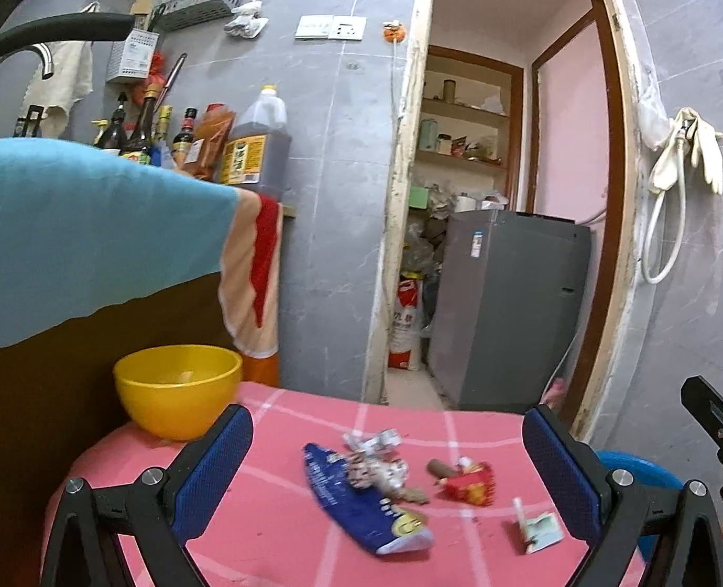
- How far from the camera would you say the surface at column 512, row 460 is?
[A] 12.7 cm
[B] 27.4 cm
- [B]
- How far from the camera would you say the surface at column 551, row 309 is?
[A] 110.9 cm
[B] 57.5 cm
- [A]
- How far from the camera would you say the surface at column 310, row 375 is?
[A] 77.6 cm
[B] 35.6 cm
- [A]
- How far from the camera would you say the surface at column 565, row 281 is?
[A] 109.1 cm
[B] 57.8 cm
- [A]
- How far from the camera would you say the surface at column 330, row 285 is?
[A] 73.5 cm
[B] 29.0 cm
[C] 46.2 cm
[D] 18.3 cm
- [A]
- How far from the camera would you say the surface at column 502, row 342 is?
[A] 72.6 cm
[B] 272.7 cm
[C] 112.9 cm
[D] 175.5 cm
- [C]
